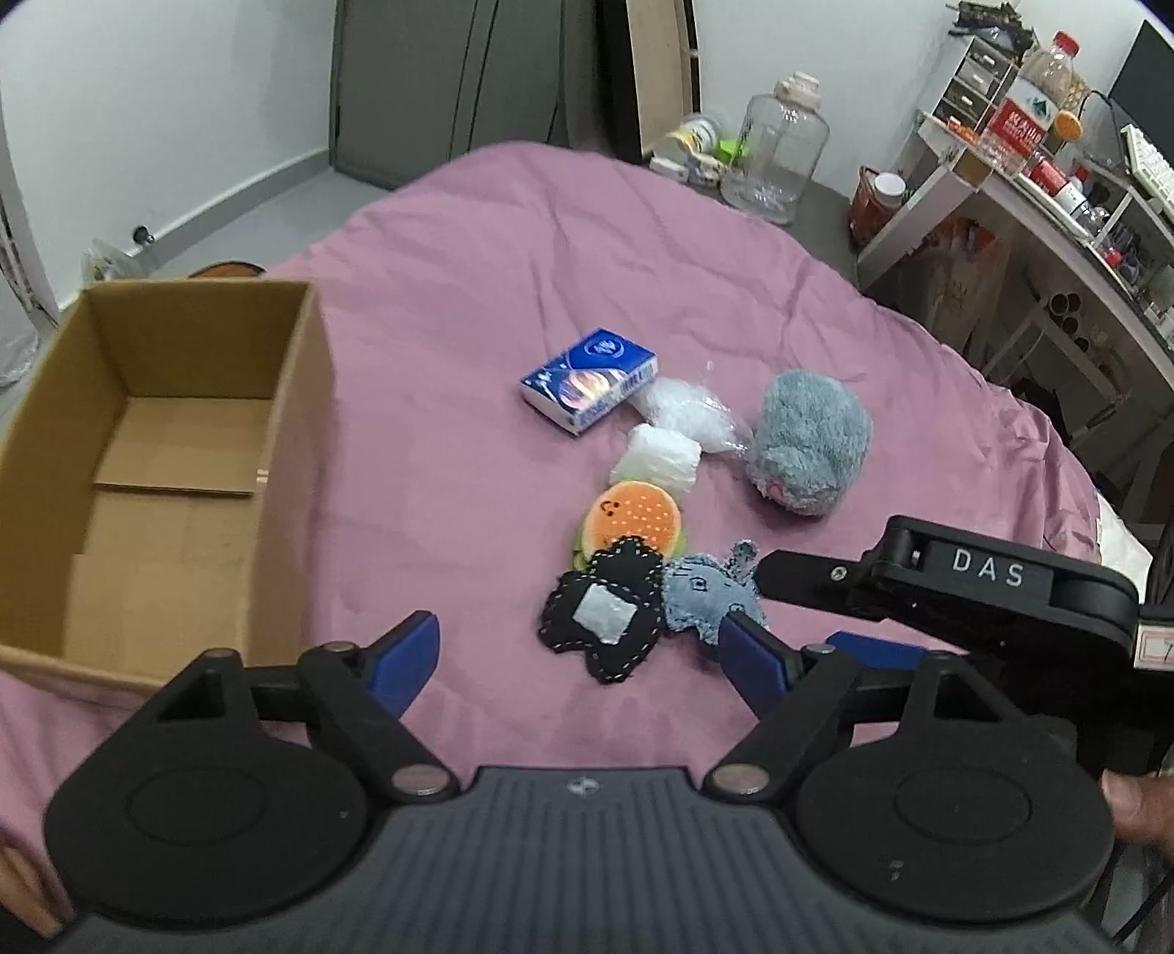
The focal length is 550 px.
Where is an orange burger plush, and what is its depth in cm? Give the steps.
Position in the image: (634, 514)
Edge pixels: (579, 527), (681, 515)
Apparent span = √((681 − 579)² + (527 − 515)²) = 103 px
Physical span ≈ 5.3 cm
Depth = focal length × physical span / apparent span = 550 × 5.3 / 103 = 28.3 cm
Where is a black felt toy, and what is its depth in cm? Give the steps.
Position in the image: (602, 621)
Edge pixels: (581, 650), (649, 548)
Apparent span = √((649 − 581)² + (650 − 548)²) = 123 px
Physical span ≈ 5.9 cm
Depth = focal length × physical span / apparent span = 550 × 5.9 / 123 = 26.4 cm
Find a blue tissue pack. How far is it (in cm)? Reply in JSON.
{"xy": [591, 386], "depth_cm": 31.6}
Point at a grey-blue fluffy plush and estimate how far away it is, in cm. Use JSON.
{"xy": [807, 448], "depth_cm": 28.4}
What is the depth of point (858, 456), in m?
0.284
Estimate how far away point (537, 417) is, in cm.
33.0
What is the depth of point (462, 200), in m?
0.441
